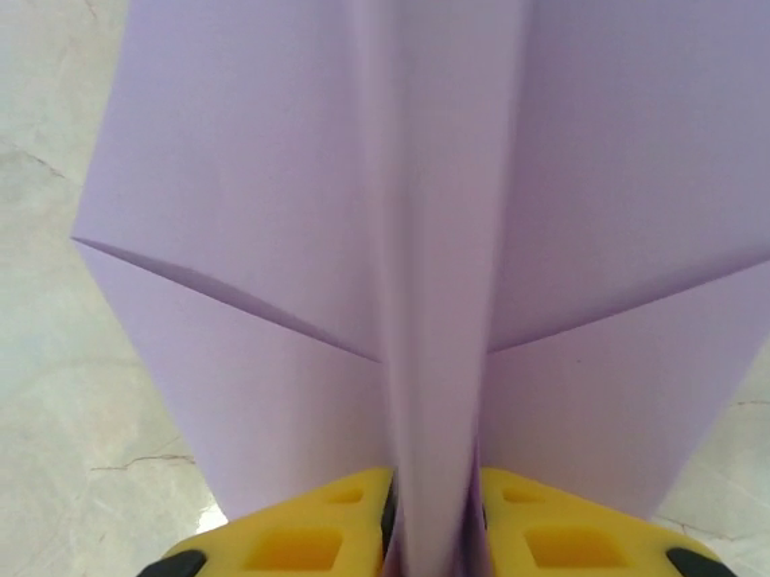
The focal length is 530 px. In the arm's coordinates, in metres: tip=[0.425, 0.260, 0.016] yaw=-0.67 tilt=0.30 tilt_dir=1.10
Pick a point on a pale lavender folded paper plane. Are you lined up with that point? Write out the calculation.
Pale lavender folded paper plane: pixel (269, 213)
Going straight down, the gripper lands at: (433, 485)
Offset right in the picture ≈ -0.029 m
Offset up in the picture ≈ 0.049 m
Picture right, in the arm's axes = (cos(yaw), sin(yaw)) = (cos(-0.67), sin(-0.67)) = (0.784, -0.621)
Picture up, in the arm's axes = (-sin(yaw), cos(yaw)) = (0.621, 0.784)
Move = offset right × picture right + offset up × picture up = -0.029 × (0.784, -0.621) + 0.049 × (0.621, 0.784) = (0.008, 0.056) m
Target = tip + move = (0.425, 0.260) + (0.008, 0.056) = (0.433, 0.316) m
Length of the move = √(0.008² + 0.056²) = 0.057 m
Lined up (within 0.02 m)? 0.057 ≥ 0.02, so no
